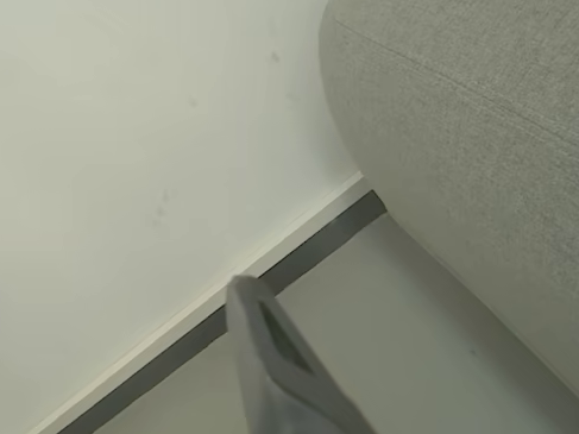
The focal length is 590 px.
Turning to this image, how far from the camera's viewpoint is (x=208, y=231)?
658 millimetres

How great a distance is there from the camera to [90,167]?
569 millimetres

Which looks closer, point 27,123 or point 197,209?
point 27,123

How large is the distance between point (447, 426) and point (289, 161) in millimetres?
300

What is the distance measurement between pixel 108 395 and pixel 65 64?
423 millimetres

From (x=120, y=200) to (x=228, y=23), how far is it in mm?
200

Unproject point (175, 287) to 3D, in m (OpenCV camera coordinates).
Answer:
(-0.131, 0.081, 0.677)

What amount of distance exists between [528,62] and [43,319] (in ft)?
1.751

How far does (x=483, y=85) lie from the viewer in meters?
0.323

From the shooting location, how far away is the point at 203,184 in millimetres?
628

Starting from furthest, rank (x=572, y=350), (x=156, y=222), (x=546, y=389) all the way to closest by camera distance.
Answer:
(x=156, y=222) > (x=546, y=389) > (x=572, y=350)

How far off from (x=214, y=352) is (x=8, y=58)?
417 mm

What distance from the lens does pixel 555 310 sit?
0.313m

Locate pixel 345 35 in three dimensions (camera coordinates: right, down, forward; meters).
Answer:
(0.035, -0.123, 0.435)

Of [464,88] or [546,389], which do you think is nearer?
[464,88]

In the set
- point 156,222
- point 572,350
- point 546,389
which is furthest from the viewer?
point 156,222

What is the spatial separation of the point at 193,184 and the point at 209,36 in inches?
5.86

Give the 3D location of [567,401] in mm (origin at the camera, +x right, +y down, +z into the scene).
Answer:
(212, 145, 505)

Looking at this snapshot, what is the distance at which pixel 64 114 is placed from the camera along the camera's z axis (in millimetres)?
535

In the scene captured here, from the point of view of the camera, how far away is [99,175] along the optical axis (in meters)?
0.576

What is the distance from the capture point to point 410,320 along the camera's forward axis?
2.043 feet

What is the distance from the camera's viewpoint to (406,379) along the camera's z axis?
58.4 cm

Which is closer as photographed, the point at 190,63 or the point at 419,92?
the point at 419,92
